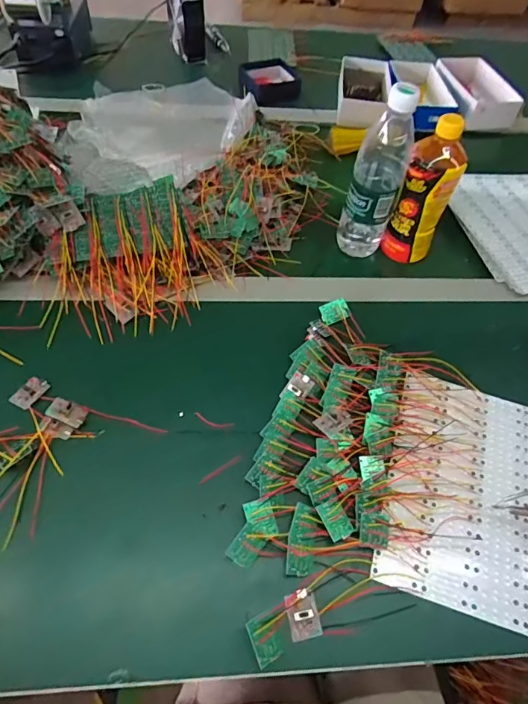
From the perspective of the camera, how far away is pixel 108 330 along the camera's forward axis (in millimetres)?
542

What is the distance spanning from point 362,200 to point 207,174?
0.887 feet

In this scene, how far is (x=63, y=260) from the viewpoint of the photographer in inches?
21.57

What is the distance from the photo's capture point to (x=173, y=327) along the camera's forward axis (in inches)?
21.68

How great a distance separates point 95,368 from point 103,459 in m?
0.116

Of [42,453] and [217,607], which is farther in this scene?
[42,453]

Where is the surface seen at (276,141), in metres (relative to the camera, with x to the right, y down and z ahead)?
(0.021, -0.363, 0.794)

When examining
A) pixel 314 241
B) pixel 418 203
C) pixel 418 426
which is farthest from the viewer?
pixel 314 241

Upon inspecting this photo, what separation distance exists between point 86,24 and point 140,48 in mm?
140

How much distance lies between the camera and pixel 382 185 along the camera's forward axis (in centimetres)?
61.5

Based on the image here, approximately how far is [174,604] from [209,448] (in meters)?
0.144

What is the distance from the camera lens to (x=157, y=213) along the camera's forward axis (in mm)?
595

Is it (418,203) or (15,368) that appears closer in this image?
(15,368)

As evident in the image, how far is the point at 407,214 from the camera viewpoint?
613 millimetres

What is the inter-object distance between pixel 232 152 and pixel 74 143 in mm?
263

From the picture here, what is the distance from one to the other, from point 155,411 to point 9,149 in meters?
0.355

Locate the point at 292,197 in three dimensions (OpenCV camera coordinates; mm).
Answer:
(44, -237, 705)

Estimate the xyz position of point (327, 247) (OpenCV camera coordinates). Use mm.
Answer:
(93, -152, 674)

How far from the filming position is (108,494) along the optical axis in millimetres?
451

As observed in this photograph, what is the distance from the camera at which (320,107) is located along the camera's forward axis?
0.944 metres

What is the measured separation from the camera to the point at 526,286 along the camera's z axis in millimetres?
628

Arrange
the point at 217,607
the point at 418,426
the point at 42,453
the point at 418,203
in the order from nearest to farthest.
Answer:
the point at 217,607
the point at 42,453
the point at 418,426
the point at 418,203

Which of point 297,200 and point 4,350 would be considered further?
point 297,200
